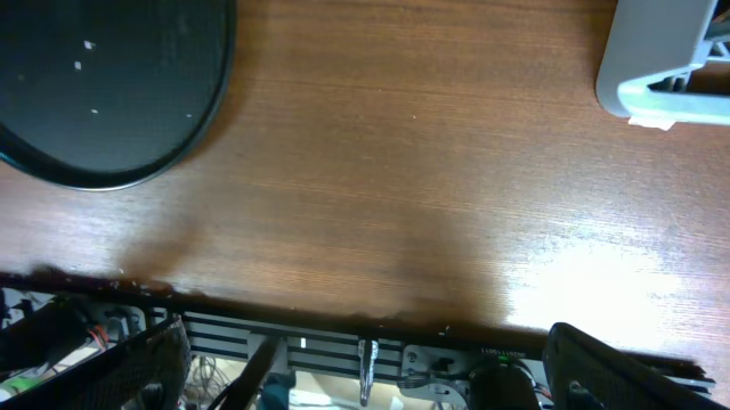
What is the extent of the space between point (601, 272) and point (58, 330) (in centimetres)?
57.9

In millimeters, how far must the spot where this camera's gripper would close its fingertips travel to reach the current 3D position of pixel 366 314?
334

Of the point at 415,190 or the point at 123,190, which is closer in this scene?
the point at 415,190

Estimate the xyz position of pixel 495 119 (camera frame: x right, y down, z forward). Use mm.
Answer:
(121, -77, 334)

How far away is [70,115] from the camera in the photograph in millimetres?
394

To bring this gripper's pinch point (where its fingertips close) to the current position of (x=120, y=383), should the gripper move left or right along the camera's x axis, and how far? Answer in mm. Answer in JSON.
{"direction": "left", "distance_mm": 46}

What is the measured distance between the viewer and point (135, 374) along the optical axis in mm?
74

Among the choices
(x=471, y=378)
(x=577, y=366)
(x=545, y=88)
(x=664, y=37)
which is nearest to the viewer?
(x=577, y=366)

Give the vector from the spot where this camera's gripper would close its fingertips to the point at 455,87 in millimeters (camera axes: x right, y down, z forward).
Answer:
(85, -140, 237)

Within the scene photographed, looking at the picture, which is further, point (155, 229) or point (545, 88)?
point (155, 229)

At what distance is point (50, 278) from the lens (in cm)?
47.3

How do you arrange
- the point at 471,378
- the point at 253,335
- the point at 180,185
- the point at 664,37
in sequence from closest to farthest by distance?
the point at 664,37 → the point at 471,378 → the point at 180,185 → the point at 253,335

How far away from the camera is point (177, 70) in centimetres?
36.2

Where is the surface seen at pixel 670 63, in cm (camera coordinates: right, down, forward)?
(19.4, -8.8, 23.0)

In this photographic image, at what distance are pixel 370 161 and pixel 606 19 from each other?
0.753 ft

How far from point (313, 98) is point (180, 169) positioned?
0.167m

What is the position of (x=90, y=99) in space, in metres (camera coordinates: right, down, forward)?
(-0.285, -0.110, 0.385)

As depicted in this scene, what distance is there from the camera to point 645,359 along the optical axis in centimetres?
38.1

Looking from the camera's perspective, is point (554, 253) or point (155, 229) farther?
point (155, 229)

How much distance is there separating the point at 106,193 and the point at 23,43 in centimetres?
16.8

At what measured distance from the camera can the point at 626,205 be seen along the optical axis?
339 millimetres

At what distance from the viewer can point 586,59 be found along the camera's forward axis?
1.017 feet

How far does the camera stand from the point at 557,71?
316 mm

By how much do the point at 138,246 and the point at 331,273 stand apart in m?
0.235

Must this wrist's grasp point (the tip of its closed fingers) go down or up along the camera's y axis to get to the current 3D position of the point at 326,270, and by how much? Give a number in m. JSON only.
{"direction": "down", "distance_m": 0.039}

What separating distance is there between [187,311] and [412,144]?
32.9cm

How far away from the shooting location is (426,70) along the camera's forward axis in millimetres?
332
